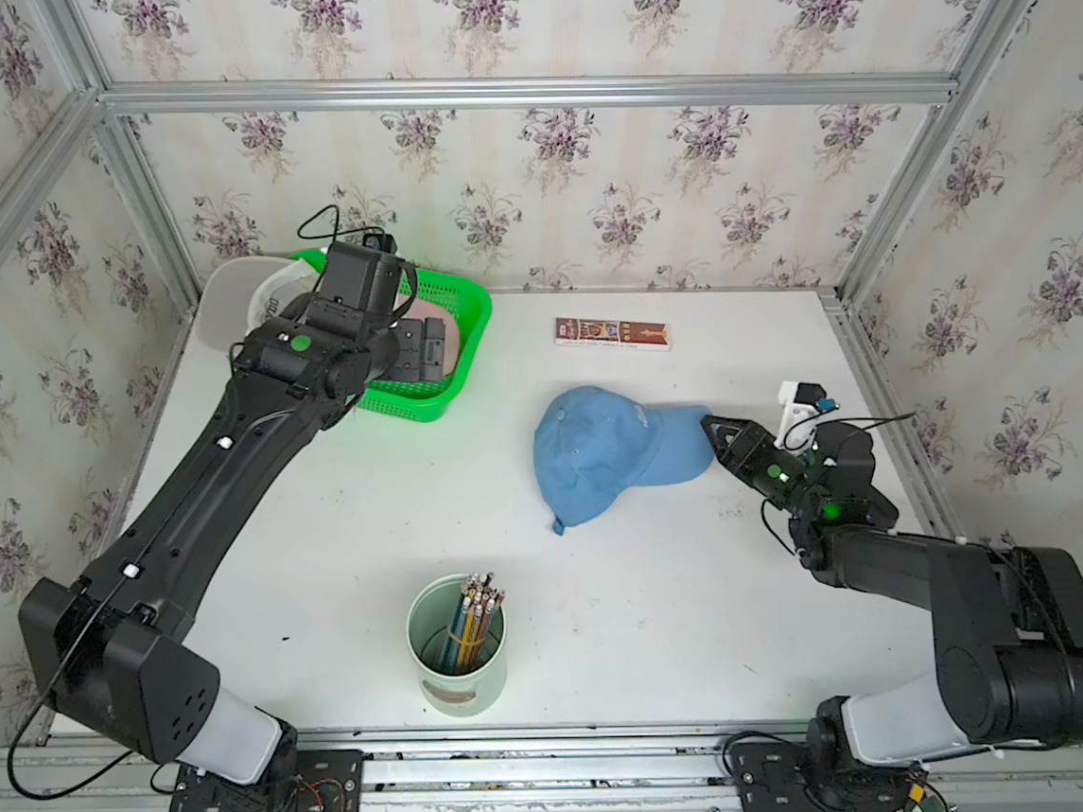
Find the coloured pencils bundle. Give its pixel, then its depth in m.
(481, 597), 0.699 m
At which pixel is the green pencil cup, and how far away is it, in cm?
(465, 695), 72.6 cm
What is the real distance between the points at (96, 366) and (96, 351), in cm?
2.4
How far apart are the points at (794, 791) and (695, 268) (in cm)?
80.0
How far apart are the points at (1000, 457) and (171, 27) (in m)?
1.254
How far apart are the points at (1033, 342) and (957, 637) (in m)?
0.598
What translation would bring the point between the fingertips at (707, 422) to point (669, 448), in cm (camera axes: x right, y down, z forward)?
-5.2, 3.4, -0.1
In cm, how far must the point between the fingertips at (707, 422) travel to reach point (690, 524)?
13.8
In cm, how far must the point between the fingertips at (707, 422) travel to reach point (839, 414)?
16.2
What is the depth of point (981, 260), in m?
0.965
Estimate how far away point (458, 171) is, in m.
1.093
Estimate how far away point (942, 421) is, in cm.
105.3
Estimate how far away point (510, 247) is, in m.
1.201
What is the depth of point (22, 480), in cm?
82.9
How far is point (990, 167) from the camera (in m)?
0.953
